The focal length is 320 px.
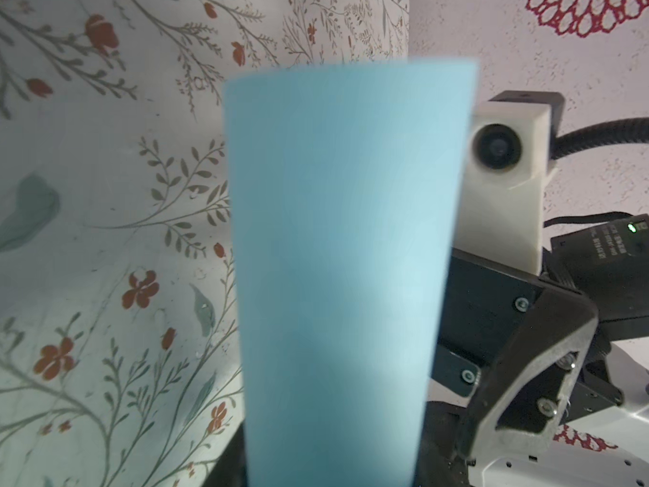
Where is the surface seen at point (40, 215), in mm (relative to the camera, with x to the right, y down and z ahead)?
(-94, -9, 109)

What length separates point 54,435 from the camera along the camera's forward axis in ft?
0.393

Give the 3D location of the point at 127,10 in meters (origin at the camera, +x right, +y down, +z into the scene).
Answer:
(-0.077, -0.086, 0.126)

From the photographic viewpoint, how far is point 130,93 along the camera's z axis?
0.130m

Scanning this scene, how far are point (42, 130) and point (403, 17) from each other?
1.783 ft

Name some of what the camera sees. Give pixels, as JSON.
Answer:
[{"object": "paper", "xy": [336, 248]}]

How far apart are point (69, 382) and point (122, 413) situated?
0.030 meters

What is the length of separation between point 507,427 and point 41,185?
0.187m

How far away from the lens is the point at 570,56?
506 mm

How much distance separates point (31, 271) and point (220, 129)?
10.3 cm

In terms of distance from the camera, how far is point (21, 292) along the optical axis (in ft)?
0.350

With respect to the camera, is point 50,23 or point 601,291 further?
point 601,291

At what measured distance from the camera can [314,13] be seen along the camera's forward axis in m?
0.254

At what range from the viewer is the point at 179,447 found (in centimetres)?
17.4

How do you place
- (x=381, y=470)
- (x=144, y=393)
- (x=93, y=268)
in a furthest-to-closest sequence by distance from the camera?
1. (x=144, y=393)
2. (x=93, y=268)
3. (x=381, y=470)

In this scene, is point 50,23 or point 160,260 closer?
point 50,23

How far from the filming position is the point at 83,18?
11.3 centimetres

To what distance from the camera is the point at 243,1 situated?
182 mm
